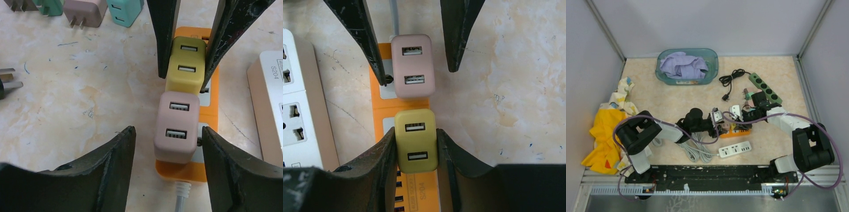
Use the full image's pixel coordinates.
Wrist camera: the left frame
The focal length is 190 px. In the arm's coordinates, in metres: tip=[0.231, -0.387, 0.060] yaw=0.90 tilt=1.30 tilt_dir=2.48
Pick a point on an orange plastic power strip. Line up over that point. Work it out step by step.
Orange plastic power strip: at (213, 111)
Where the gripper would land: (168, 131)
Offset right in the picture ~ 0.040 m
Offset up in the picture ~ 0.022 m
Picture right, in the arm's axes = (cos(yaw), sin(yaw)) = (cos(0.90), sin(0.90)) = (0.622, 0.783)
Picture up, in the arm's axes = (-sin(yaw), cos(yaw)) = (-0.783, 0.622)
Move = offset right * picture right + offset up * picture up = 0.040 * (0.622, 0.783) + 0.022 * (-0.783, 0.622) = (0.008, 0.045) m
Target = tip + move = (0.231, -0.387) + (0.008, 0.045) = (0.239, -0.342) m
Length of the move = sqrt(0.008**2 + 0.045**2) = 0.046 m
Lined up before the move (within 0.02 m)? 0.046 >= 0.02, so no
